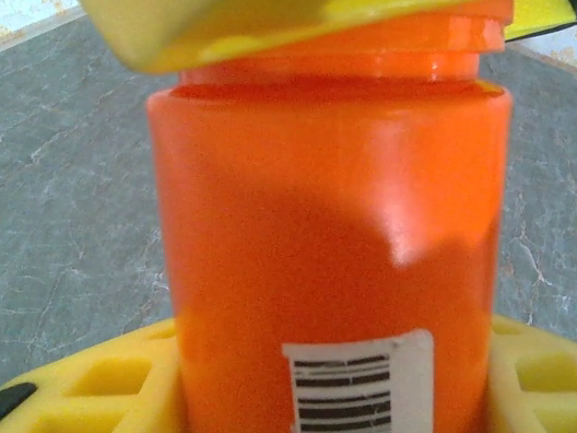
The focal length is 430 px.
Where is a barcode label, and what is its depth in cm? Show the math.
Position in the image: (356, 386)
Endpoints: (291, 382), (433, 382)
Span in the image = 433 - 291 = 142 px
Real span ≈ 1.8 cm
Distance = focal length · real span / span in the image = 430 · 1.8 / 142 = 5.5 cm
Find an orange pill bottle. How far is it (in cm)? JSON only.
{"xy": [329, 240], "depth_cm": 4.7}
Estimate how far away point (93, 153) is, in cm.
36.7
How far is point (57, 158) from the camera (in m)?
0.360
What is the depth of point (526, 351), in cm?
6.8
